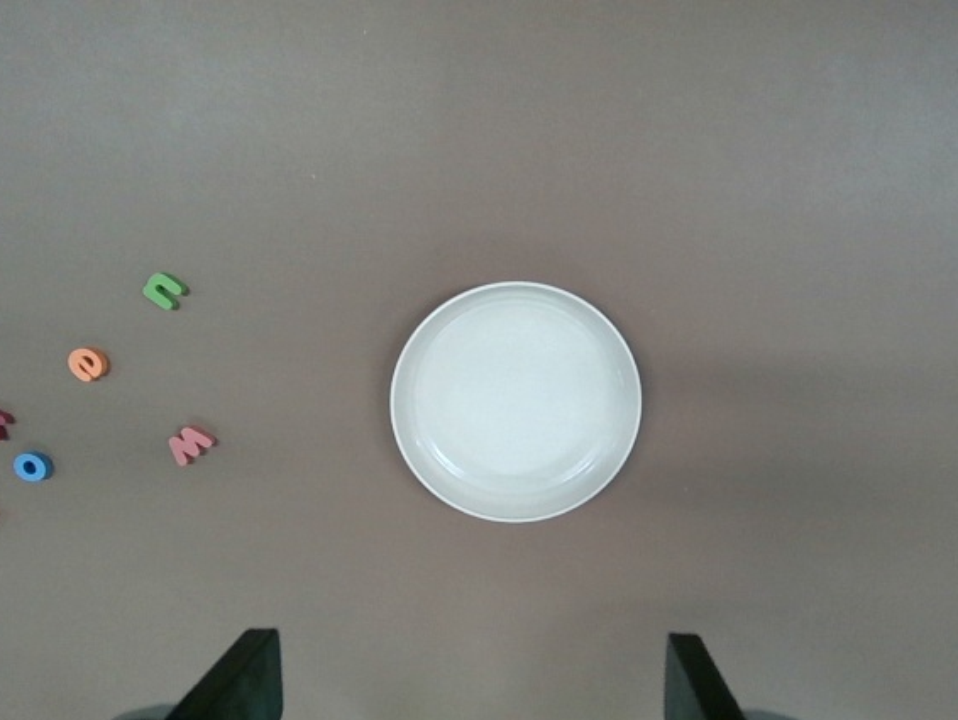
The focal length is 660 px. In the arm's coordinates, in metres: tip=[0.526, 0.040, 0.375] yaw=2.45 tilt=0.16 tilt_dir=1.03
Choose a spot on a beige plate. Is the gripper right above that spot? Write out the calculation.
Beige plate: at (515, 398)
Going straight down, the gripper lands at: (492, 355)
Offset right in the picture ≈ 0.019 m
Offset up in the picture ≈ -0.037 m
Picture right, in the arm's axes = (cos(yaw), sin(yaw)) = (cos(2.45), sin(2.45)) = (-0.770, 0.638)
Picture up, in the arm's axes = (-sin(yaw), cos(yaw)) = (-0.638, -0.770)
Move = offset right * picture right + offset up * picture up = 0.019 * (-0.770, 0.638) + (-0.037) * (-0.638, -0.770) = (0.009, 0.041) m
Goal = tip + move = (0.526, 0.040) + (0.009, 0.041) = (0.535, 0.081) m
Length of the move = sqrt(0.009^2 + 0.041^2) = 0.042 m
Lined up (within 0.02 m)? 0.042 >= 0.02, so no
